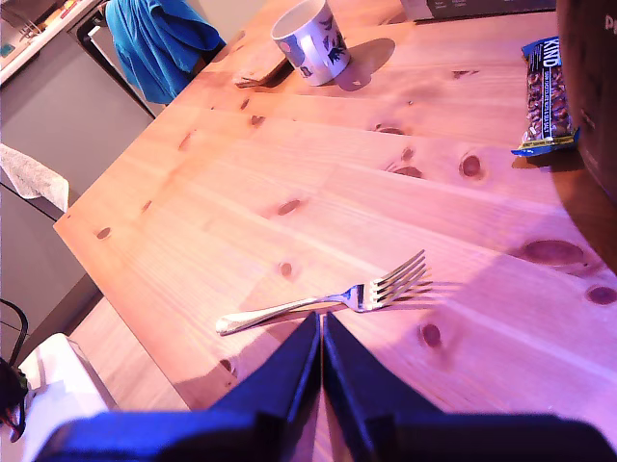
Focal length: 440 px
Operator: What's the distance from my viewpoint to the knotty wooden tabletop at <242, 164>? Use a full sentence.
Robot: The z-distance from the camera to the knotty wooden tabletop at <242, 164> is 0.588 metres.
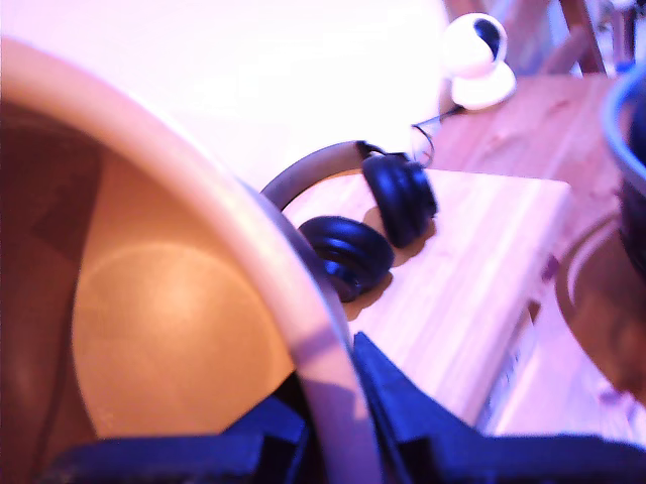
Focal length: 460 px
Operator: What's the distance from my viewpoint to the spot at <461, 142>? Use a full sentence.
Robot: The z-distance from the camera to the spot at <461, 142> is 0.627 metres.
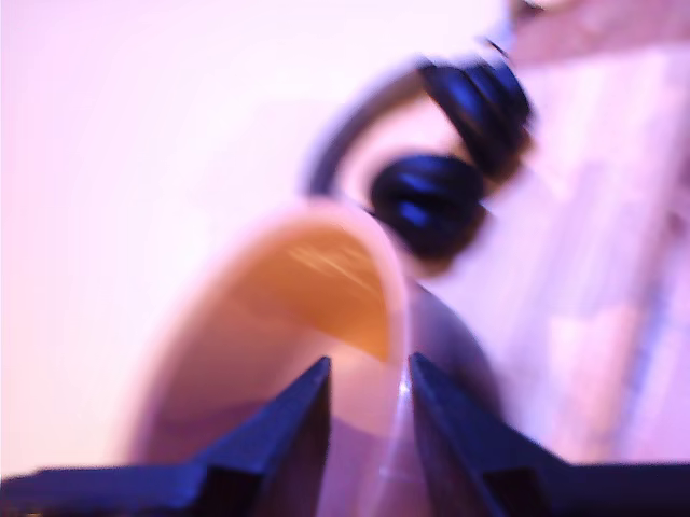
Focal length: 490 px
Operator: What's the distance from my viewpoint to the pot at <271, 357>? Use a full sentence.
Robot: The z-distance from the camera to the pot at <271, 357> is 0.268 metres.
